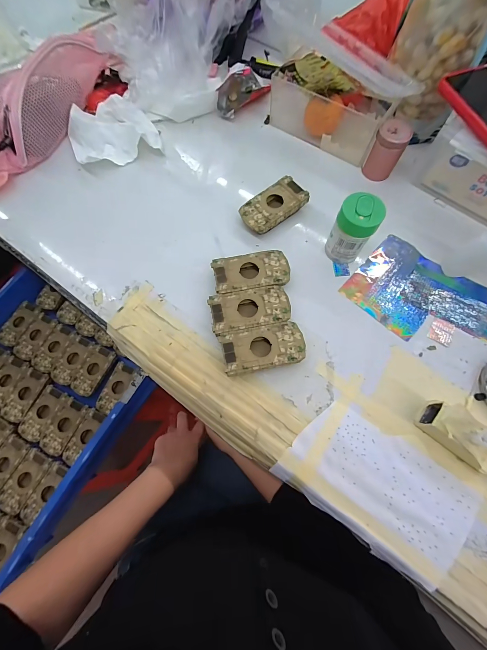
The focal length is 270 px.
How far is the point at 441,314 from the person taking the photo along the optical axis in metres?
0.353

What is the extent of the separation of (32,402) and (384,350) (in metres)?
0.619

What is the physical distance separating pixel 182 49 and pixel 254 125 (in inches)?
5.60

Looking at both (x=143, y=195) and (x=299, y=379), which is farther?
(x=143, y=195)

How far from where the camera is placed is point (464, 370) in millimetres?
331

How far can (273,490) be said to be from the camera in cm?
38.7

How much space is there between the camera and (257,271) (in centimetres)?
35.2

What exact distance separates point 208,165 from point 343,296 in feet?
1.003

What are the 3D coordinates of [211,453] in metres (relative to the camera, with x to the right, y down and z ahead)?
(-0.056, 0.221, 0.471)

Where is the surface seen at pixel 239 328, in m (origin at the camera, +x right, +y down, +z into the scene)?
(-0.005, 0.004, 0.327)

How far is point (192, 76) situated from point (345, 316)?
17.66 inches

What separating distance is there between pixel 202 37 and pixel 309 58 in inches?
7.06

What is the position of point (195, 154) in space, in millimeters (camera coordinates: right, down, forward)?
(-79, -285, 458)

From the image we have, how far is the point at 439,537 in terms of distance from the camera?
0.276 m

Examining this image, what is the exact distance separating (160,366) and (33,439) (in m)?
0.364

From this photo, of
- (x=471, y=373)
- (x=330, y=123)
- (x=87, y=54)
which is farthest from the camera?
(x=87, y=54)

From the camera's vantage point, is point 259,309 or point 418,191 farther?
point 418,191

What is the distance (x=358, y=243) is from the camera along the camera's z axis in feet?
1.108

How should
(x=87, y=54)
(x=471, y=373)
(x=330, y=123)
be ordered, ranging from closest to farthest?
(x=471, y=373)
(x=330, y=123)
(x=87, y=54)

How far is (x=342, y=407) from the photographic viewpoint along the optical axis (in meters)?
0.319

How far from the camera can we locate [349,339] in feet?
1.132

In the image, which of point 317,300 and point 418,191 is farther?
point 418,191

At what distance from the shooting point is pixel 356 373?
13.02 inches
